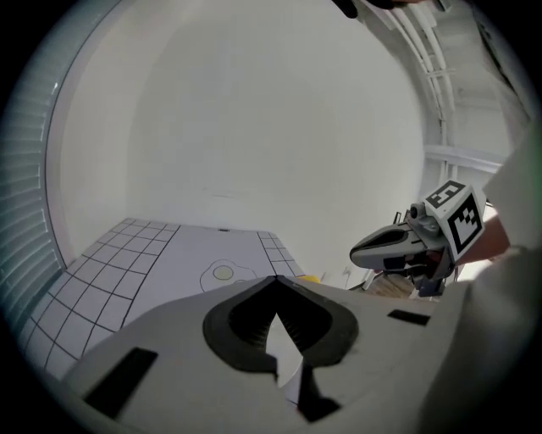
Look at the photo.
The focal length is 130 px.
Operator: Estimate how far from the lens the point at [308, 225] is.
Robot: Approximately 60.0 cm
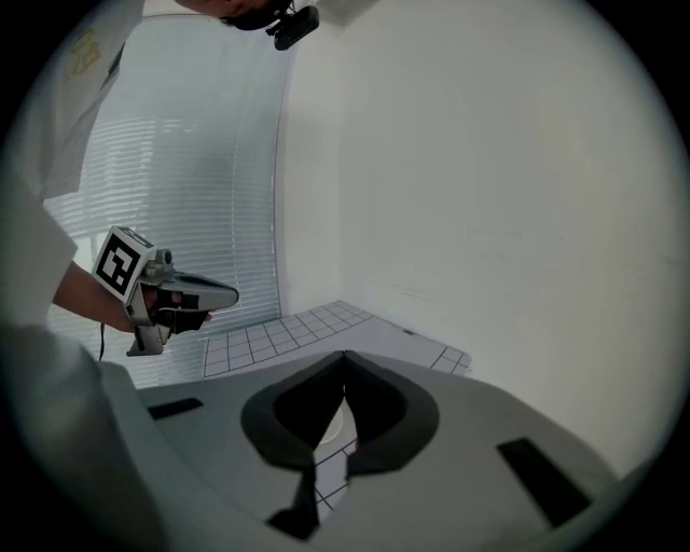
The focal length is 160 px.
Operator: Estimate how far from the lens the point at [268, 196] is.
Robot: Approximately 56.1 cm
